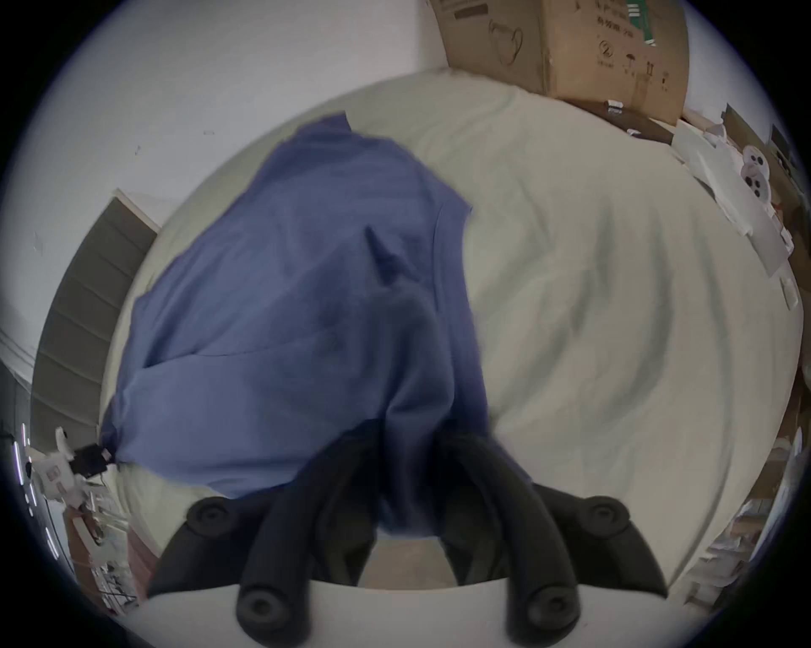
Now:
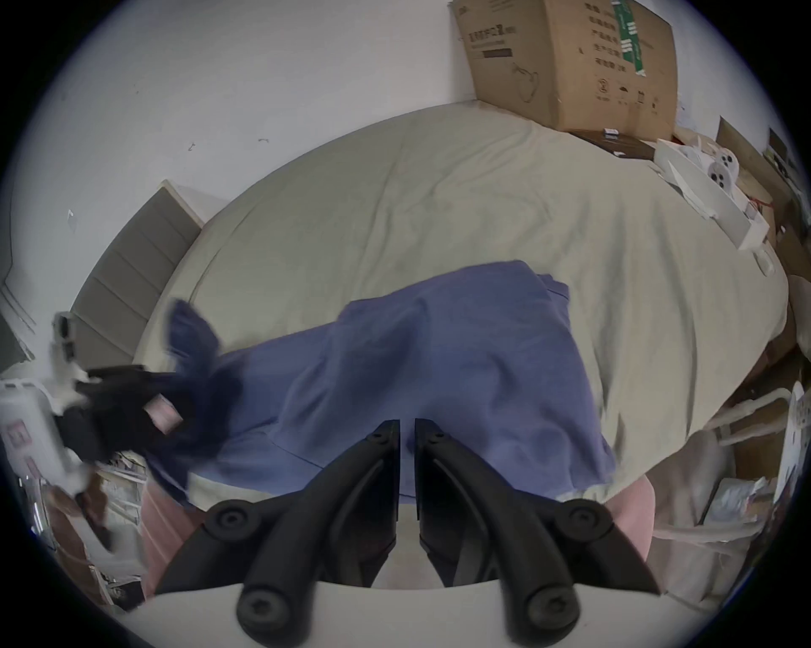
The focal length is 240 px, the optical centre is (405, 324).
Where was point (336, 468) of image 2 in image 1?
on the gripper
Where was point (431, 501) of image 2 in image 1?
on the gripper
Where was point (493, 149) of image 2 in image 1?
[461, 122]
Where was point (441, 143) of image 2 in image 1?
[393, 117]
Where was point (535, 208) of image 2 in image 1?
[524, 223]
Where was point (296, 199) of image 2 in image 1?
[221, 208]
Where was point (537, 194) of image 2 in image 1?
[528, 195]
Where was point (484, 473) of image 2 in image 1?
on the gripper
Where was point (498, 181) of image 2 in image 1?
[464, 171]
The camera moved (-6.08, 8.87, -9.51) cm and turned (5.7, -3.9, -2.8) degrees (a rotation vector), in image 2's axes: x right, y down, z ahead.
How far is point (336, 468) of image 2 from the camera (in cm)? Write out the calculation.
In image 1: it moves with the camera, so can't triangulate
Depth ~ 6.7 cm
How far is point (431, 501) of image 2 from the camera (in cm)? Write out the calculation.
In image 1: it moves with the camera, so can't triangulate
Depth ~ 7.4 cm
